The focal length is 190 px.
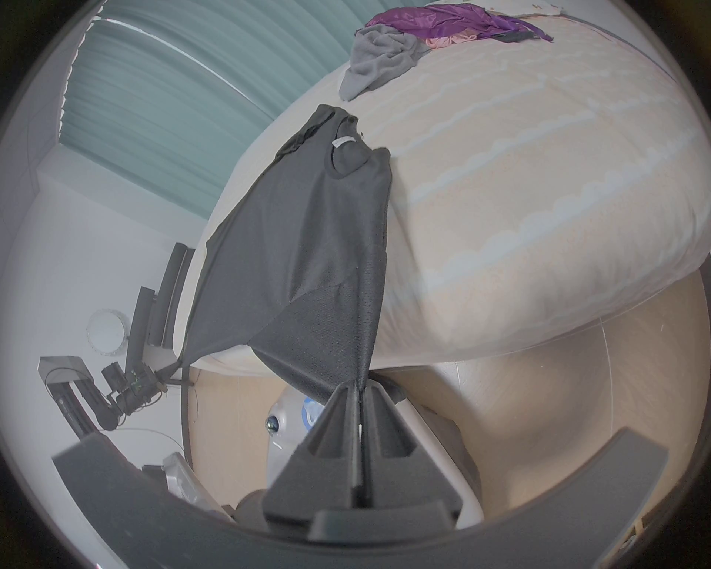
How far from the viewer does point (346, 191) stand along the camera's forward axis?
189mm

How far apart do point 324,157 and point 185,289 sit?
35.29 inches

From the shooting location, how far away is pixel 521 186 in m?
0.10

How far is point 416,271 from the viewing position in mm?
134

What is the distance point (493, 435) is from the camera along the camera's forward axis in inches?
12.61

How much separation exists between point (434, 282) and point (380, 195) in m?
0.09

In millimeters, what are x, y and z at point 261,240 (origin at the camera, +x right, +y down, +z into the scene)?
(-153, -71, 289)

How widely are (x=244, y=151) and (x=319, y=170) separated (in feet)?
6.11

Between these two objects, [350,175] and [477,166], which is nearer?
[477,166]

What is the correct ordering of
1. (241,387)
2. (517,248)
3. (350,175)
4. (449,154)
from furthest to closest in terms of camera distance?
(241,387)
(350,175)
(449,154)
(517,248)

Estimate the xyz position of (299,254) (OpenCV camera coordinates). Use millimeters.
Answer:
(-59, -32, 198)

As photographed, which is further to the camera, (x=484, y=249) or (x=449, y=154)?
(x=449, y=154)

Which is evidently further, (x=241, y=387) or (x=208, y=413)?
(x=208, y=413)

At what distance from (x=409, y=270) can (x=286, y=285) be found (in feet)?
0.45

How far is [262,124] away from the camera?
47.46 inches

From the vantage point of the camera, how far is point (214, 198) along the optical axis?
1833 millimetres

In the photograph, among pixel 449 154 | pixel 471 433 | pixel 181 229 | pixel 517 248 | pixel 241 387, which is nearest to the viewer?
pixel 517 248

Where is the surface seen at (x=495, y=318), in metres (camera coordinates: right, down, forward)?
(0.094, 0.023, 0.110)

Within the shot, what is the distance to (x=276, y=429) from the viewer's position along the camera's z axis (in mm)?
362

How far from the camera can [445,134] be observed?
0.505 ft

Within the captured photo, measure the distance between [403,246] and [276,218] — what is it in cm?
22.2

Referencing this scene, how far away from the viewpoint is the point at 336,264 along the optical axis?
16.5cm

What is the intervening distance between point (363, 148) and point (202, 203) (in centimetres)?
263.4
